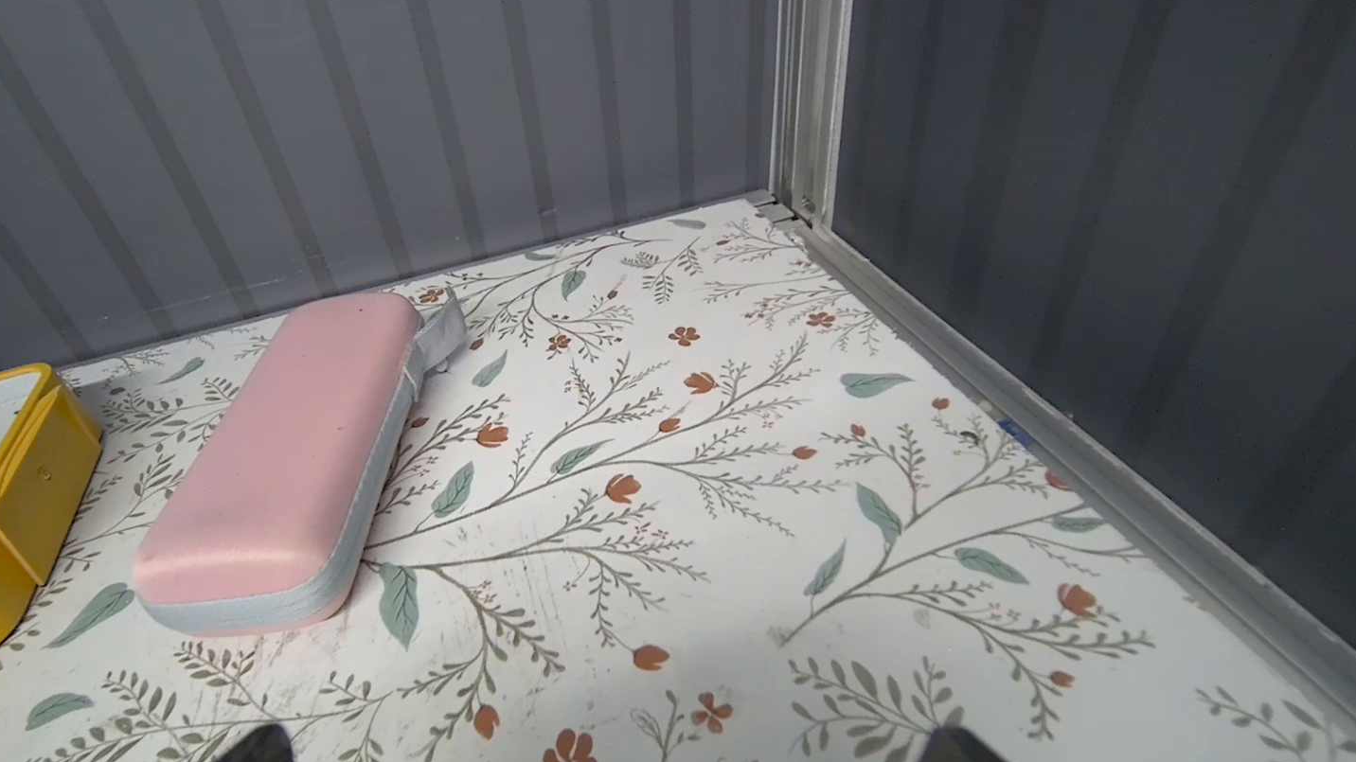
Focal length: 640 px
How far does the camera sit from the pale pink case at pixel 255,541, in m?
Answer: 0.224 m.
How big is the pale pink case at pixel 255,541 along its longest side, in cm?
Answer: 16.8 cm.
